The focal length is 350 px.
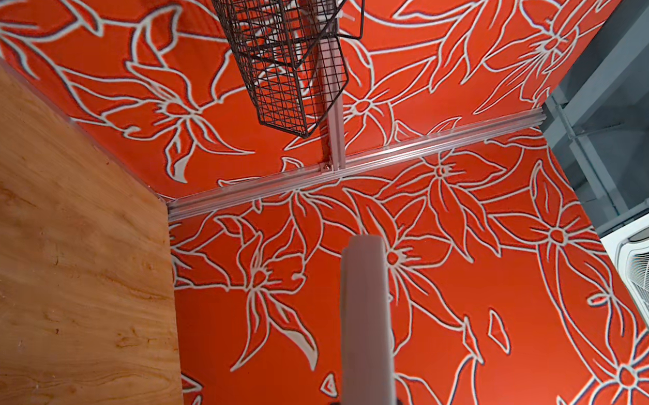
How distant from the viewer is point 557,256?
740mm

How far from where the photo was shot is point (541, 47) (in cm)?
66.1

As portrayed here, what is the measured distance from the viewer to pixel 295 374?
2.310 feet

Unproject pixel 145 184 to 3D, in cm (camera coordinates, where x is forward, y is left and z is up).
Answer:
(73.4, 35.2, 3.2)

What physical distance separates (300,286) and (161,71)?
0.460m

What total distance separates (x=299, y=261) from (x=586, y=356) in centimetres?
63.4

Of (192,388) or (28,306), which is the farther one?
(192,388)

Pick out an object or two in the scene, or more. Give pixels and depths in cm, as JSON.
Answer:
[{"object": "case", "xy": [365, 331], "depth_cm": 7.7}]

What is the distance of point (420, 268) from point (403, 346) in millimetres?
164

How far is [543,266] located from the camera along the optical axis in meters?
0.735

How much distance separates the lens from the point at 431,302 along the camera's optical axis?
2.398ft

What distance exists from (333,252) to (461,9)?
0.505 m

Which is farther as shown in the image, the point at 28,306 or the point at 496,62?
the point at 496,62

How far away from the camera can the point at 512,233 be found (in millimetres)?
771

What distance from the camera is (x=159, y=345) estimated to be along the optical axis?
0.604 m

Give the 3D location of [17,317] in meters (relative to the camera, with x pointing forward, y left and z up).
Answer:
(0.369, 0.299, -0.107)

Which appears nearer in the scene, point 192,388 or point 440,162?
point 192,388

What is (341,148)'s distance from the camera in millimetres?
759
